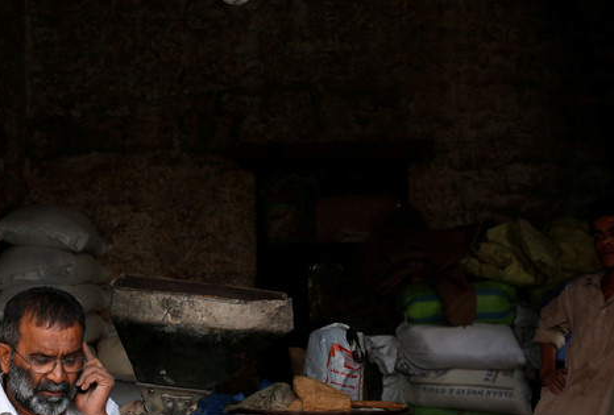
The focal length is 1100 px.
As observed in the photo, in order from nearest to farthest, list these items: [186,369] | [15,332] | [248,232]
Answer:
[15,332]
[186,369]
[248,232]

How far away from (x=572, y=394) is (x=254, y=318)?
7.91ft

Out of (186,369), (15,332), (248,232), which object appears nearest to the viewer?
(15,332)

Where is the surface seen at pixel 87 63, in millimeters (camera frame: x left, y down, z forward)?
(1535, -1008, 7563)

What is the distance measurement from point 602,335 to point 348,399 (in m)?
1.43

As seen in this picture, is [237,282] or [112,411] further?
[237,282]

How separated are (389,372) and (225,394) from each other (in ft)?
2.99

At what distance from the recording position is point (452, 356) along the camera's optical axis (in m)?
5.96

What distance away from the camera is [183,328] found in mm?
3412

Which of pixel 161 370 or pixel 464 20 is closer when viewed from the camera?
pixel 161 370

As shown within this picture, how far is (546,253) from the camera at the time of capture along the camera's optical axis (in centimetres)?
615

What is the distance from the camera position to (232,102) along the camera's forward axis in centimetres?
750

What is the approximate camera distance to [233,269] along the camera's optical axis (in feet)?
24.5

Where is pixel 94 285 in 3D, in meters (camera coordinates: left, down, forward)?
(1.18, 0.43, 6.03)

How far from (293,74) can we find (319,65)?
19 cm

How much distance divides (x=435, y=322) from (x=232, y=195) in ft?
6.49

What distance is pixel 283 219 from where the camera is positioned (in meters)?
7.49

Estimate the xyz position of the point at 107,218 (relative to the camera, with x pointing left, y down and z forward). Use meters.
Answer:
(1.38, 0.07, 7.48)

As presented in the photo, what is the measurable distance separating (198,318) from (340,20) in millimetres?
4475

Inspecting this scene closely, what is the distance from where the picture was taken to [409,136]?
24.6 feet

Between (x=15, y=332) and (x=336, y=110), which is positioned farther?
(x=336, y=110)

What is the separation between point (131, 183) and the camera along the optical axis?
7.50 metres

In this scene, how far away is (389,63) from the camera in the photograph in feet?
24.7
